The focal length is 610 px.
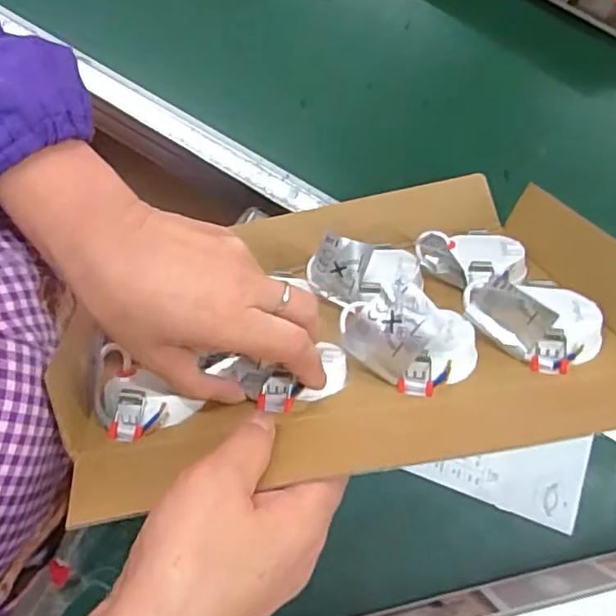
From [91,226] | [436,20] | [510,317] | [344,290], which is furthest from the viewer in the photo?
[436,20]

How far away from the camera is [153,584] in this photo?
226 millimetres

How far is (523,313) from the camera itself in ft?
1.172

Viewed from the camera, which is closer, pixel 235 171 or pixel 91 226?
pixel 91 226

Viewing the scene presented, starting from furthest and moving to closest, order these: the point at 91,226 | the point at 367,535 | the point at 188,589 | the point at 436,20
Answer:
1. the point at 436,20
2. the point at 367,535
3. the point at 91,226
4. the point at 188,589

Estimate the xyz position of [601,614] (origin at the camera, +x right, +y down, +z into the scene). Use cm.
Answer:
(17.4, 17.8, 40.9)

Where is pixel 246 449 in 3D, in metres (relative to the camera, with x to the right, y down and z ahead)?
(-0.027, 0.058, 0.273)

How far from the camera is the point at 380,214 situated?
48.5cm

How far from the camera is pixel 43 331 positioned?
304 mm

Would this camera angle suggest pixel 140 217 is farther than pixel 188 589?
Yes

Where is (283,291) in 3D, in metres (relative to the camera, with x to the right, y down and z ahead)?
(-0.013, -0.010, 0.306)

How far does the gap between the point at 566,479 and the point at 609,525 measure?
41 mm

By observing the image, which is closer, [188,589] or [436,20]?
[188,589]

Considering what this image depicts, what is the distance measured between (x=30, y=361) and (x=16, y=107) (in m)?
0.120

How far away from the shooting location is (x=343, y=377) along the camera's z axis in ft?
1.181

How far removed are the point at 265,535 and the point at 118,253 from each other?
13.4cm

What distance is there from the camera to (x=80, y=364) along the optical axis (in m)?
0.349

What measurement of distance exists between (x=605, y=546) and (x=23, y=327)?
419 mm

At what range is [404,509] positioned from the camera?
46.4 cm

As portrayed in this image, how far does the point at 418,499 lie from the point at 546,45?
16.65 inches

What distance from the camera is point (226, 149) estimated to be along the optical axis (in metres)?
0.500

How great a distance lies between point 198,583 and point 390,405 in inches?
5.61

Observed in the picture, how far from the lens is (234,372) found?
0.336 meters
